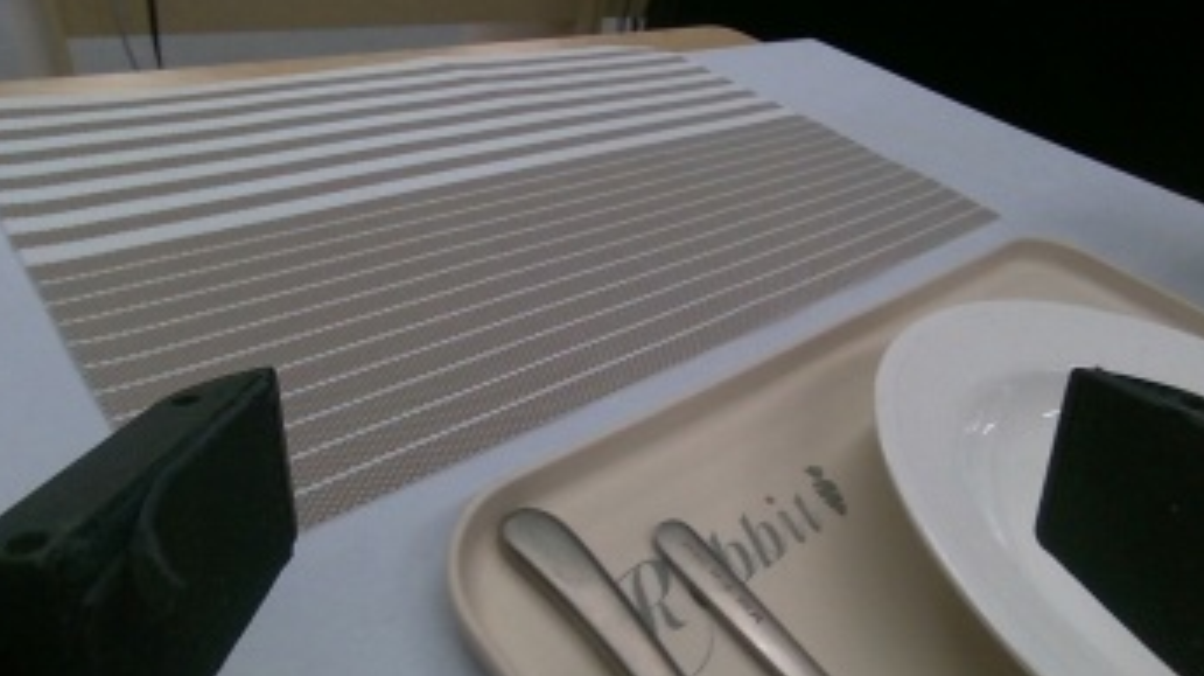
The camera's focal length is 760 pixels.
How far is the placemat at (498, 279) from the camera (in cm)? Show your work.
Physical size: about 40.5 cm
Edge pixels: (59, 319), (948, 240)
Size in pixels = sqrt((948 - 59)^2 + (319 - 240)^2) = 893 px
Depth = focal length * physical size / size in pixels = 760 * 40.5 / 893 = 34.5 cm
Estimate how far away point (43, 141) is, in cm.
32.8
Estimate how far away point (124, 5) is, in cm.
128.0
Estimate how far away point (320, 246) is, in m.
0.300
